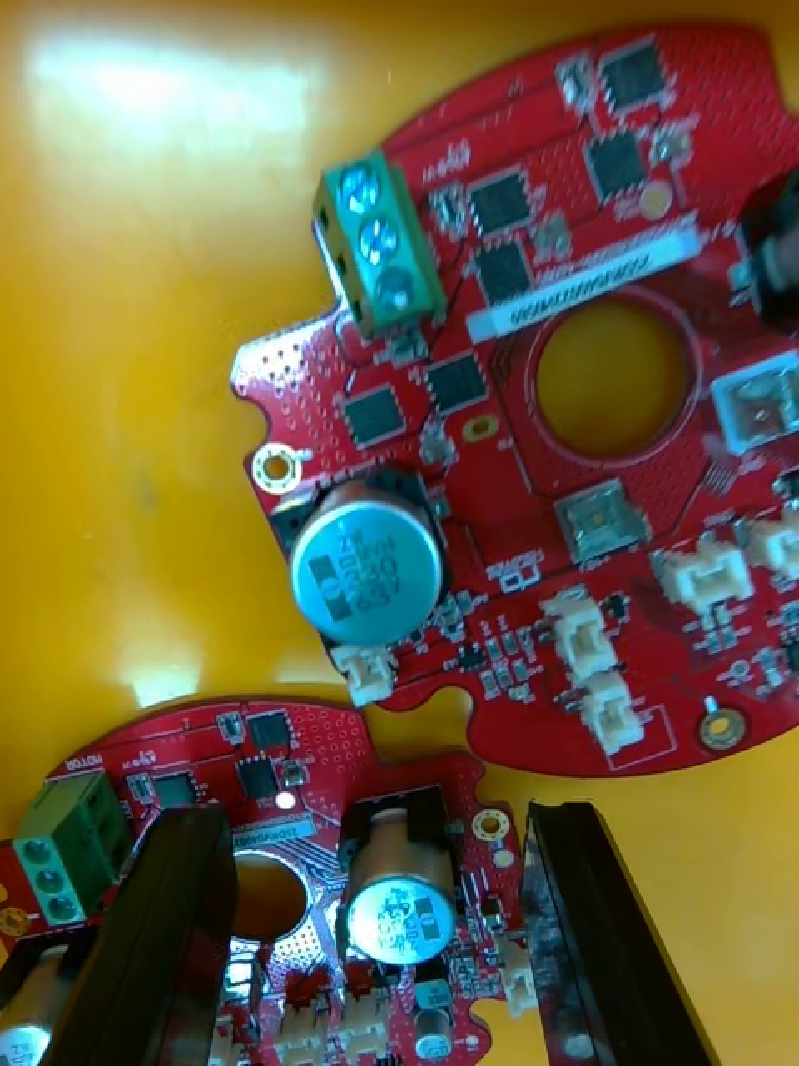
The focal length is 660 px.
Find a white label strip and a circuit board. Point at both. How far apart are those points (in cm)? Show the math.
White label strip: at (686, 242), depth ≈ 7.5 cm
Circuit board: at (650, 172), depth ≈ 7.3 cm
Difference in the image plane ≈ 0.9 cm
Depth difference = 7.5 - 7.3 = 0.2 cm
Straight-line distance = √(difference in the image plane² + depth difference²) = √(0.9² + 0.2²) = 0.9 cm
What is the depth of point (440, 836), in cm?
10.0
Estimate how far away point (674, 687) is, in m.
0.087
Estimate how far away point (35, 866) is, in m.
0.093
